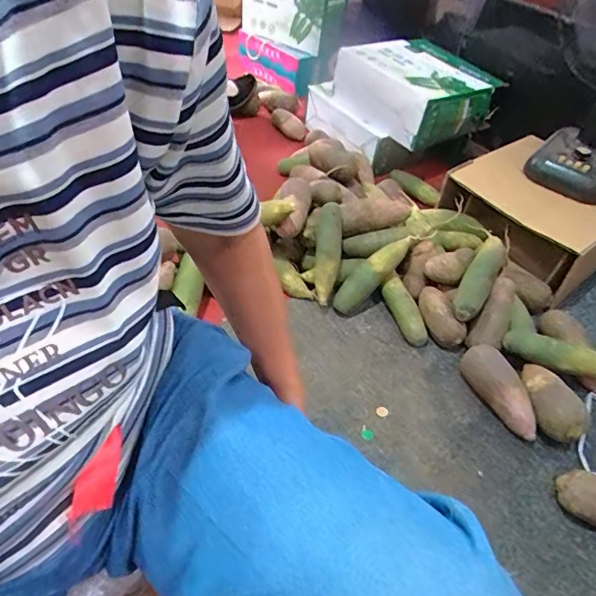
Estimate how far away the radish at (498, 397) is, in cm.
81.0
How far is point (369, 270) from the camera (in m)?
0.92
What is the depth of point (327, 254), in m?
0.92
